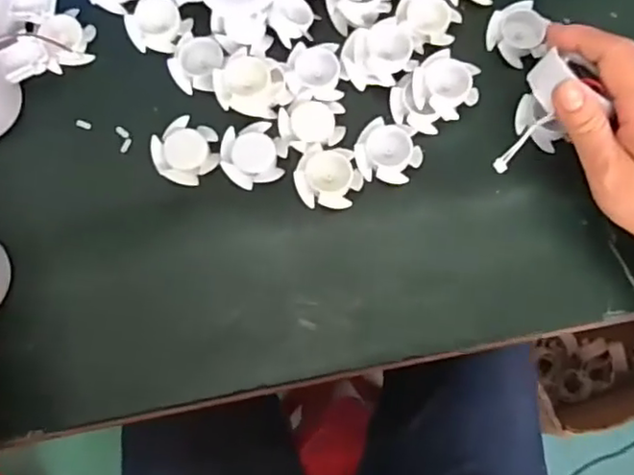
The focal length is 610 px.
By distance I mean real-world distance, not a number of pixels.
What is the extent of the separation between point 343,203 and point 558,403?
2.757ft

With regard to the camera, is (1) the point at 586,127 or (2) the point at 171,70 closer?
(1) the point at 586,127

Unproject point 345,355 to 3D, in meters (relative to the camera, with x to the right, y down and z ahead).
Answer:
(0.016, 0.069, 0.355)

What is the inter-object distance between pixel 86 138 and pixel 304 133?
139 millimetres

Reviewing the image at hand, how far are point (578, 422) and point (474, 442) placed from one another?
61.0cm

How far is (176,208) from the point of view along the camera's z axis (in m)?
0.37

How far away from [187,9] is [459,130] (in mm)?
195

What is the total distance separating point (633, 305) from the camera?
360mm

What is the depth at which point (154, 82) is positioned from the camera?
1.294 ft

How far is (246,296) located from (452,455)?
27.3cm

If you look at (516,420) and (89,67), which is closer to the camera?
(89,67)

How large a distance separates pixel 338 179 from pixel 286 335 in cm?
9.8

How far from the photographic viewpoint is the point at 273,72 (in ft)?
1.24

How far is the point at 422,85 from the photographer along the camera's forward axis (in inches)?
14.66

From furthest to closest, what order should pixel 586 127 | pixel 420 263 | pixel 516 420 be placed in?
pixel 516 420, pixel 420 263, pixel 586 127

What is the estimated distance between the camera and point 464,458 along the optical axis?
1.713 ft

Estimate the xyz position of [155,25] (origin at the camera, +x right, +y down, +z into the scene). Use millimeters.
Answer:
(-106, -139, 399)

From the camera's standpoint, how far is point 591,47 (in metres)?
0.34

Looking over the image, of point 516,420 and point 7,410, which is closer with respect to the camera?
point 7,410

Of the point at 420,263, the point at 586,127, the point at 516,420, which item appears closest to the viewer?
the point at 586,127

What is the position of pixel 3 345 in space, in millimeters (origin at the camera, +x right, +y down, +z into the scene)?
(-181, 63, 351)

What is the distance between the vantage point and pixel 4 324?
353mm

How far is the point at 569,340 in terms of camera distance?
104.1 centimetres
